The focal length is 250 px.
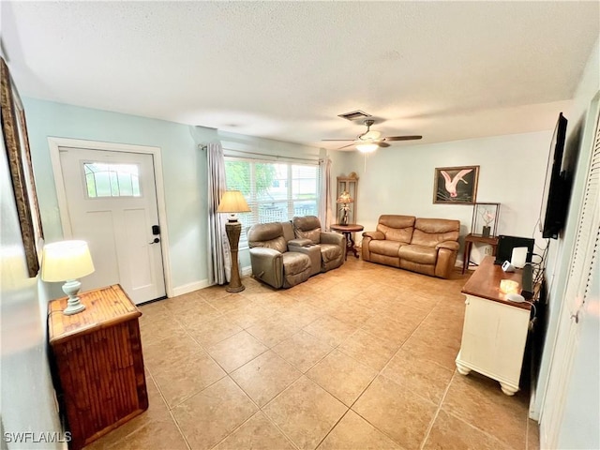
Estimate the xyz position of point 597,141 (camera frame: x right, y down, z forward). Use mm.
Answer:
(1494, -421, 1233)

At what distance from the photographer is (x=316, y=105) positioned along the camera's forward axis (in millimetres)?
2531

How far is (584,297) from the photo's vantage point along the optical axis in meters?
1.06

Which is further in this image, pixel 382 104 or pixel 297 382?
pixel 382 104

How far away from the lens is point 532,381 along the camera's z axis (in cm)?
187

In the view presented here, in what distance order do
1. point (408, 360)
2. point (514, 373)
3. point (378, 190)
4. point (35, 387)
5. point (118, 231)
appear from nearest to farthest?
point (35, 387) < point (514, 373) < point (408, 360) < point (118, 231) < point (378, 190)

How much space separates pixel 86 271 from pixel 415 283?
4.01 m

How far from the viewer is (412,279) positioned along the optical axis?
4066 mm

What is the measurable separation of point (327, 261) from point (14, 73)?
13.2 feet

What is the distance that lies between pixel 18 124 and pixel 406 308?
3.79 m

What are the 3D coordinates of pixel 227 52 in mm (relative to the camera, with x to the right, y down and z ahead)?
(-462, -1093, 1561)

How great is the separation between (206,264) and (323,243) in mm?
2198

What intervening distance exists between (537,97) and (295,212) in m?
3.82

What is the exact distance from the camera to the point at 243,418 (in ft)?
5.41

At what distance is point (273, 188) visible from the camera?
4676 mm

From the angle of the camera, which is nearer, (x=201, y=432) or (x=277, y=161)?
(x=201, y=432)

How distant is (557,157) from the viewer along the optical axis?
161 cm

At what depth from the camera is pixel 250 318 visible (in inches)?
114

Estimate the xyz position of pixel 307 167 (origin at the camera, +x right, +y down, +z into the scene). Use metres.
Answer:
(0.15, -1.23, 5.24)

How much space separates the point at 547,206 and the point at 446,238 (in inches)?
117

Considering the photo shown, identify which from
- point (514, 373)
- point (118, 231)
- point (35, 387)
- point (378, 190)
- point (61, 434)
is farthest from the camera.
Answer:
point (378, 190)

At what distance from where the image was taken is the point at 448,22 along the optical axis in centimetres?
127

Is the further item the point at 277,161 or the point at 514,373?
the point at 277,161
